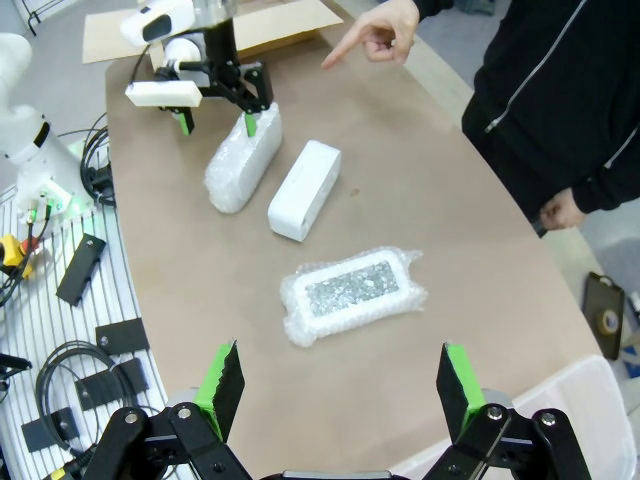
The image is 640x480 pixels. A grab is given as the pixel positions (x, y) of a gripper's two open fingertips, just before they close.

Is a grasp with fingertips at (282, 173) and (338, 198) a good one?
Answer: Yes

